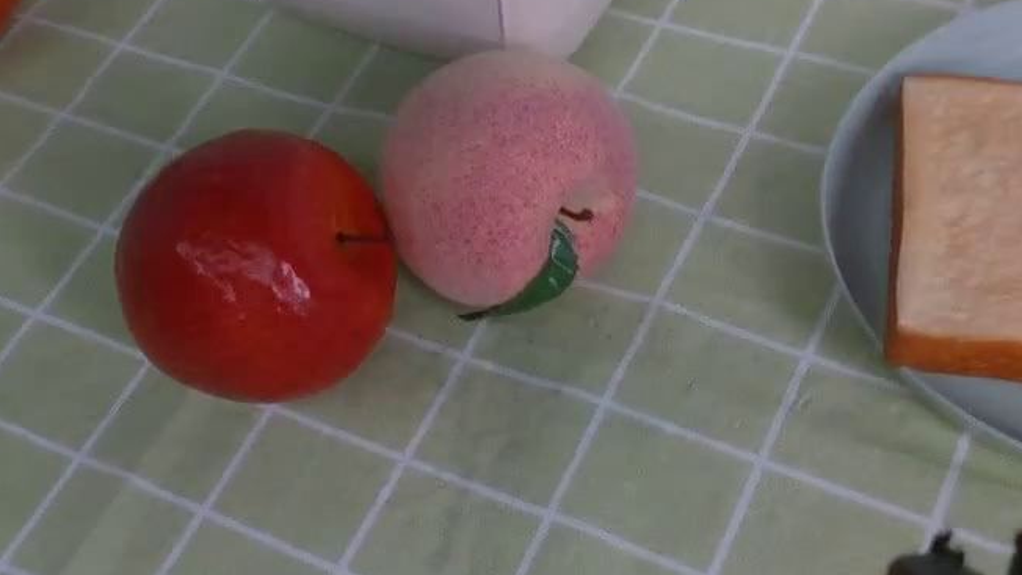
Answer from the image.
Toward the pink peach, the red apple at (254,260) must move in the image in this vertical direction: up.
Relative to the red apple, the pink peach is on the right in the image.
